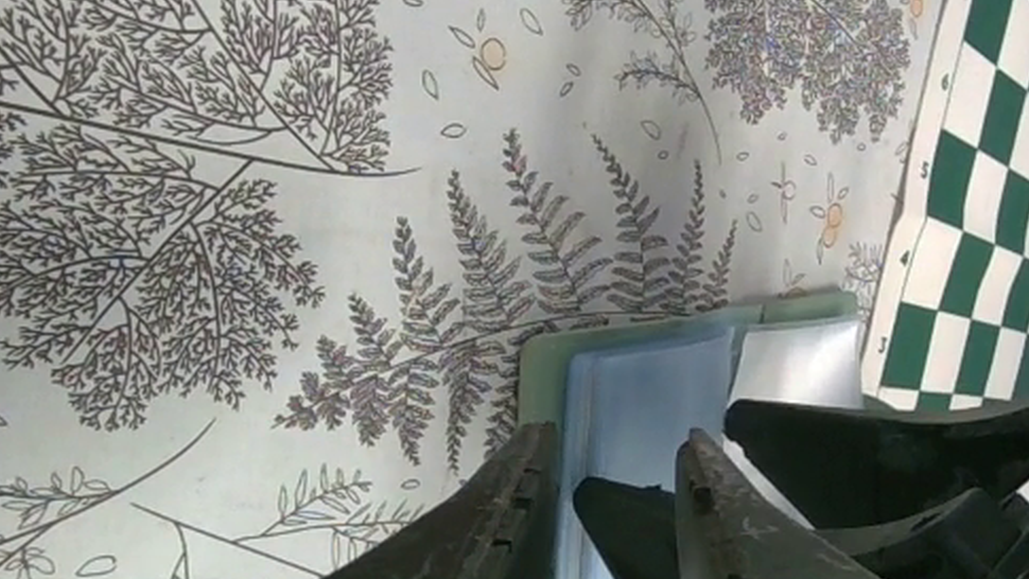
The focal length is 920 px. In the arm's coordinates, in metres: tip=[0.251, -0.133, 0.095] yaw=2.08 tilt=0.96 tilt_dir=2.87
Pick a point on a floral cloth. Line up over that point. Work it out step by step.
Floral cloth: pixel (249, 104)
Spot straight below the gripper: (349, 342)
Gap right in the image ≈ -0.019 m
Gap up in the image ≈ 0.053 m
Image right, in the arm's axes = (cos(yaw), sin(yaw)) = (cos(2.08), sin(2.08)) = (-0.487, 0.873)
Image up, in the arm's axes = (-sin(yaw), cos(yaw)) = (-0.873, -0.487)
Move = gap right × image right + gap up × image up = -0.019 × (-0.487, 0.873) + 0.053 × (-0.873, -0.487) = (-0.037, -0.042) m
Goal = tip + move = (0.251, -0.133) + (-0.037, -0.042) = (0.214, -0.175) m
Length of the move = √((-0.037)² + (-0.042)²) = 0.056 m
Lined up before moving (within 0.02 m)? 0.056 ≥ 0.02, so no
